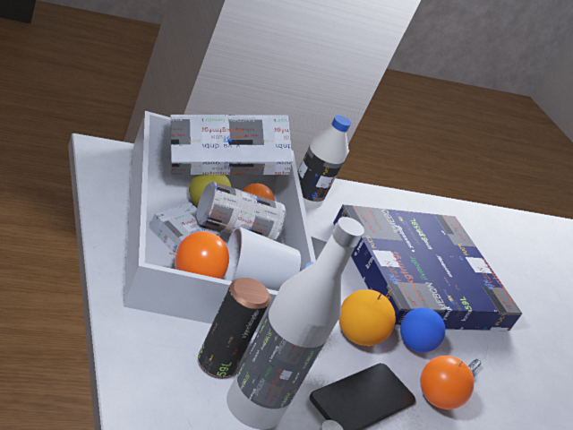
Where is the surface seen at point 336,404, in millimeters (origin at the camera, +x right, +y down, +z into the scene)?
(65, 249, 1115)

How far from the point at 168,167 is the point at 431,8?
11.010 ft

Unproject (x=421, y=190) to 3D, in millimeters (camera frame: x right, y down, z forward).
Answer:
(587, -107, 3700)

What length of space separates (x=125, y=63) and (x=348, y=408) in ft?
9.00

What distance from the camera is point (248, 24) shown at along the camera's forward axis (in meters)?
2.18

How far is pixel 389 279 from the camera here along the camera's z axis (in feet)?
4.33

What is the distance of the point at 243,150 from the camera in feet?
4.27

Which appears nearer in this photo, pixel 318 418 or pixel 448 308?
pixel 318 418

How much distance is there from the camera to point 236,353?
1060 mm

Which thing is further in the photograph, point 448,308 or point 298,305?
point 448,308

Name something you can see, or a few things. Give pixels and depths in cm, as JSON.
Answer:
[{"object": "phone", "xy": [363, 398], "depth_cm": 114.4}, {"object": "box", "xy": [230, 144], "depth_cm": 130.4}]

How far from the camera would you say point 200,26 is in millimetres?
2279

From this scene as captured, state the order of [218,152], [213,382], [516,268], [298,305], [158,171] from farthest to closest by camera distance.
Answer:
[516,268] > [158,171] > [218,152] > [213,382] > [298,305]

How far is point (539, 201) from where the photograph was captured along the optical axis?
4058 millimetres

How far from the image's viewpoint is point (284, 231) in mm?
1375

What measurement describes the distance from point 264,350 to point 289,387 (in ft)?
0.19

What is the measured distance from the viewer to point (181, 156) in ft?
4.21

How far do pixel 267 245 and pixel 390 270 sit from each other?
246 millimetres
